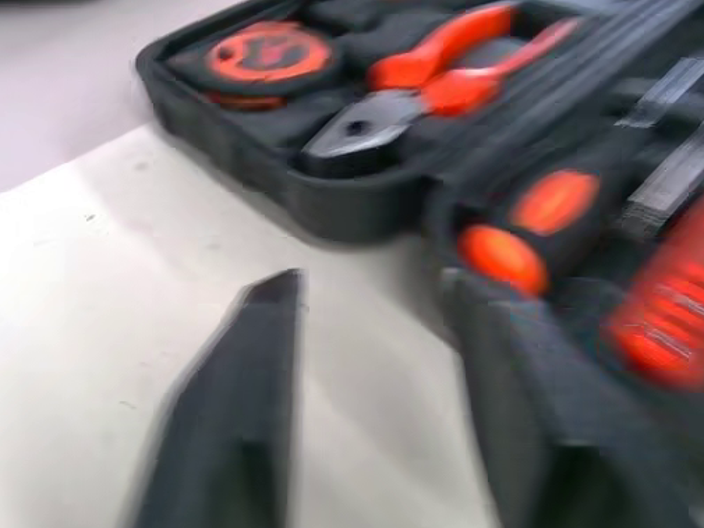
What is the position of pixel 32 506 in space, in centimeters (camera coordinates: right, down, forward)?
(-7.1, 5.4, 11.9)

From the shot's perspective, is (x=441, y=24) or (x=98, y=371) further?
(x=441, y=24)

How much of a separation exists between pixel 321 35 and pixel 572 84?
9.8cm

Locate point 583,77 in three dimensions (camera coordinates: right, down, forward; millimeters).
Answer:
(81, -66, 194)

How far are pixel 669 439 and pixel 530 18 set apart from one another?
7.89 inches

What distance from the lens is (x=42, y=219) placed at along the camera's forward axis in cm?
18.5

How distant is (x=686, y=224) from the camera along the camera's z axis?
0.150 meters

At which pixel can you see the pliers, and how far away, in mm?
(437,80), 198 mm

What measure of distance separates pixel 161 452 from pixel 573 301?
105mm

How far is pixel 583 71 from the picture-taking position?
0.196 m

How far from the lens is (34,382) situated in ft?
0.462

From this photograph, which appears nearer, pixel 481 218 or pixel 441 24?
pixel 481 218

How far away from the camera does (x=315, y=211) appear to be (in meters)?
0.167

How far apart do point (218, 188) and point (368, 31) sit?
3.88 inches

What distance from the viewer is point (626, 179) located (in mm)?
167

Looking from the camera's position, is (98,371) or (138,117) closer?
(98,371)

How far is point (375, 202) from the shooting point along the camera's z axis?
0.536 ft

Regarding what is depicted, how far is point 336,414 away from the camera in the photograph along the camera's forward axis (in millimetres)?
131
